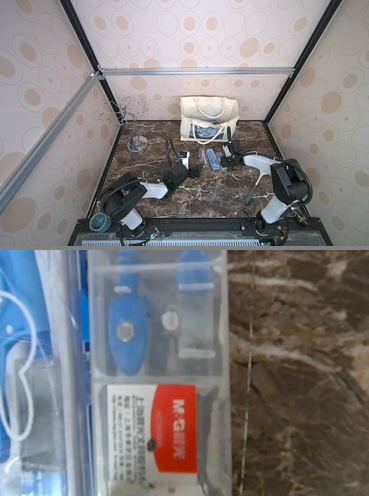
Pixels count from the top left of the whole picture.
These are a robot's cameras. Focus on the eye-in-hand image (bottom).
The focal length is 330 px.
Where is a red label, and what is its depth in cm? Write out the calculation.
Location: (176, 429)
Endpoints: (150, 429), (196, 428)
Size in pixels = sqrt((196 - 150)^2 + (429 - 428)^2) = 46 px
Physical size: about 1.3 cm
Distance from the camera = focal length * physical size / size in pixels = 330 * 1.3 / 46 = 9.3 cm
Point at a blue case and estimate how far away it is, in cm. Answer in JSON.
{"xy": [1, 333], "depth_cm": 10.3}
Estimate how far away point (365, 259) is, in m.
0.10
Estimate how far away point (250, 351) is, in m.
0.11
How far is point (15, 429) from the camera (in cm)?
10.4
